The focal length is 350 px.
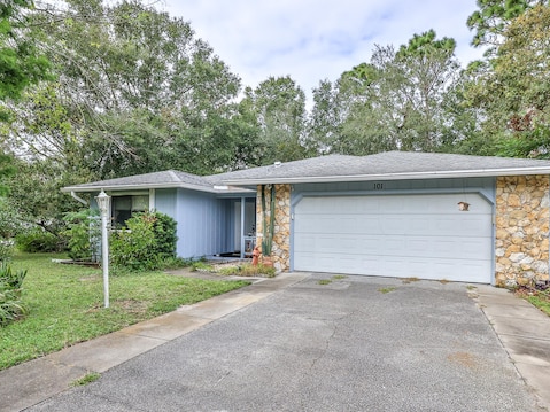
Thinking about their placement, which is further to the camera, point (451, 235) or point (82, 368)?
point (451, 235)

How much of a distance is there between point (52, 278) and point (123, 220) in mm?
3366

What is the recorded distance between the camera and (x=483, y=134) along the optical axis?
13.8 meters

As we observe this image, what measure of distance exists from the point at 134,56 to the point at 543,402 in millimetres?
17829

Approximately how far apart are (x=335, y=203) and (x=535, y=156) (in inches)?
259

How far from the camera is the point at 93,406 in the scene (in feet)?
8.15

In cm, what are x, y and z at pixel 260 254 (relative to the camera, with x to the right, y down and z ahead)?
(-40, 122, 880)

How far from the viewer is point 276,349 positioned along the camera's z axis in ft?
12.1

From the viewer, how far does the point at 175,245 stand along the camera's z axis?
971 centimetres

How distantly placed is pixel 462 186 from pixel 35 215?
1277 cm

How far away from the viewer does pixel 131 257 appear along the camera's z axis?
28.0 feet

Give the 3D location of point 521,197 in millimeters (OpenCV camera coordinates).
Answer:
(4773, -158, 6993)

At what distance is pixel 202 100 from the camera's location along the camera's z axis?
18331 mm

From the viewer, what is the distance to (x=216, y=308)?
5.25m

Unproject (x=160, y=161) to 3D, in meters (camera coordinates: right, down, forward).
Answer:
(-5.47, -2.12, 16.12)

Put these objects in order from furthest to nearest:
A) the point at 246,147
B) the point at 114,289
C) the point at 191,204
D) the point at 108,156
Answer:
1. the point at 246,147
2. the point at 108,156
3. the point at 191,204
4. the point at 114,289

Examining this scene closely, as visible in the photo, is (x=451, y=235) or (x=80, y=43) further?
(x=80, y=43)

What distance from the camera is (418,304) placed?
5.65m

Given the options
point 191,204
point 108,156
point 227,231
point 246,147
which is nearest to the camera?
point 191,204

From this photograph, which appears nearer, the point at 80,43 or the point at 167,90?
the point at 80,43

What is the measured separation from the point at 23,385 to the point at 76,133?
21.3 ft

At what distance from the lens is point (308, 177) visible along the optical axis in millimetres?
7839

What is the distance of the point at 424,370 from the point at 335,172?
5163mm
